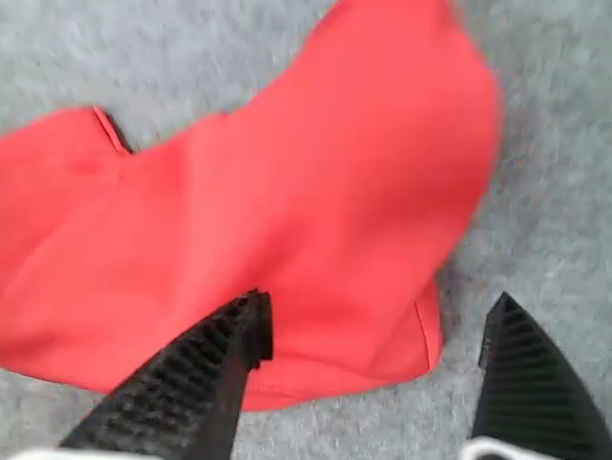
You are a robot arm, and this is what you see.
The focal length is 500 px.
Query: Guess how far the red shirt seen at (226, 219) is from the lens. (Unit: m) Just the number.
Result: 0.237
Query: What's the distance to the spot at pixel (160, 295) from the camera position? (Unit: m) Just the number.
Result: 0.249
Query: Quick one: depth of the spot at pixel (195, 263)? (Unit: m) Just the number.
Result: 0.242
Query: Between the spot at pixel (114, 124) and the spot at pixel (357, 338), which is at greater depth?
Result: spot at pixel (114, 124)
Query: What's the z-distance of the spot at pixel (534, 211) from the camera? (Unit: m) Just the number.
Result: 0.261
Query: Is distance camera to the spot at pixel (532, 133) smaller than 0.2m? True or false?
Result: false
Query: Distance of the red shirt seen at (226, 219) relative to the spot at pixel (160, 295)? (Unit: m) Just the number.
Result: 0.052
